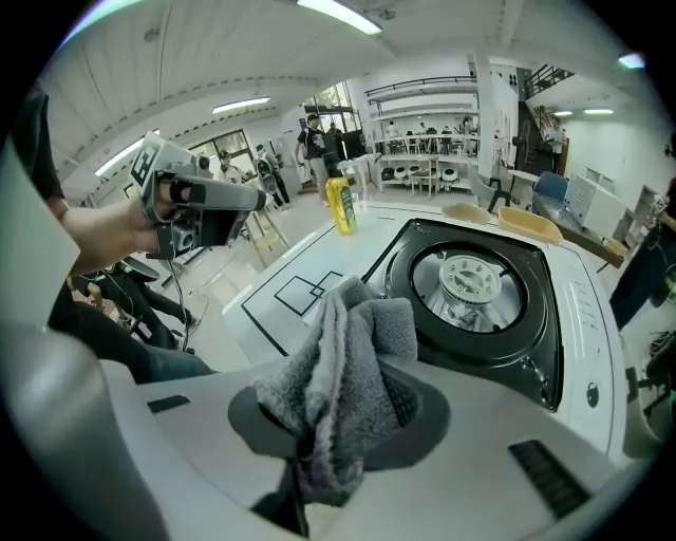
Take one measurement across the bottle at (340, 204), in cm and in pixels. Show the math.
True size ≈ 14.7 cm
Edge pixels: (335, 178), (347, 234)
Size in pixels = sqrt((347 - 335)^2 + (234 - 178)^2) = 57 px
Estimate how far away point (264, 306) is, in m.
0.31
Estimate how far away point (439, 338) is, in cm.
11.6
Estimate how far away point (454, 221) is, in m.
0.22
